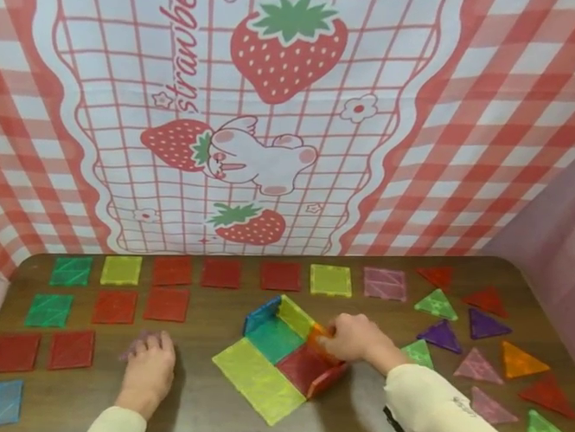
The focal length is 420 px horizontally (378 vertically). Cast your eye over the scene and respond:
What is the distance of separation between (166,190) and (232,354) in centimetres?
32.4

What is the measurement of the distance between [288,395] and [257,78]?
51.0 centimetres

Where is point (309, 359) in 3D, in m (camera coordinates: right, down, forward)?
(0.035, 0.262, 0.693)

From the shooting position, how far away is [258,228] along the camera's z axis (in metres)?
0.785

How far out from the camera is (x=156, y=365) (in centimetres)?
55.9

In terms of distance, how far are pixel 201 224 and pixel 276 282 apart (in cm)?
19.3

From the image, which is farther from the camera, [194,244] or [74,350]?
[194,244]

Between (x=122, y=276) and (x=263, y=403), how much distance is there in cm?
37.6

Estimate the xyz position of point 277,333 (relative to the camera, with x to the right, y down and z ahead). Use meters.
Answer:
(-0.017, 0.231, 0.740)

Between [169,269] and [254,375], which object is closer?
[254,375]

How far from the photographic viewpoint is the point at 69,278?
2.480ft

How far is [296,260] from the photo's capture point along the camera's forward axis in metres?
0.864

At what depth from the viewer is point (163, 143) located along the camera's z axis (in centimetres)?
58.8

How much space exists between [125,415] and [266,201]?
1.363 ft

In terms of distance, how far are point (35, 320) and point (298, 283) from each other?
494 millimetres

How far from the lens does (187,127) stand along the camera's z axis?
0.561 m

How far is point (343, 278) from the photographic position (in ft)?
2.763

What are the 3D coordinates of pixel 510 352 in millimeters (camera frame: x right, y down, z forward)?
(361, 252, 765)

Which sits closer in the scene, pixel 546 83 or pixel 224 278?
pixel 546 83

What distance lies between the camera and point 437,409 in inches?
18.40

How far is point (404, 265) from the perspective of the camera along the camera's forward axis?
893 mm
